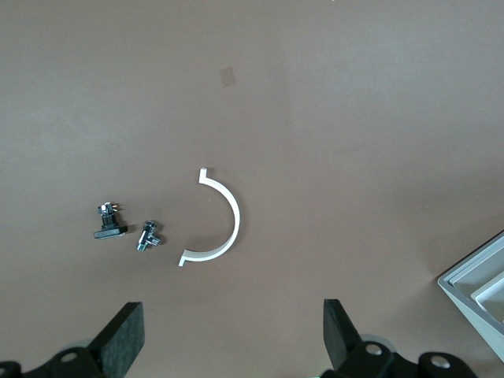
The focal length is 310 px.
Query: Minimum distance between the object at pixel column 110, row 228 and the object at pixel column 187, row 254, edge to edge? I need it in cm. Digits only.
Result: 11.2
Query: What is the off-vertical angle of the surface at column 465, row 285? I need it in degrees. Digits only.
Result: 5
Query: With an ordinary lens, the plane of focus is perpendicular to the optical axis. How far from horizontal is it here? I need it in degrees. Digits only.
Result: 11
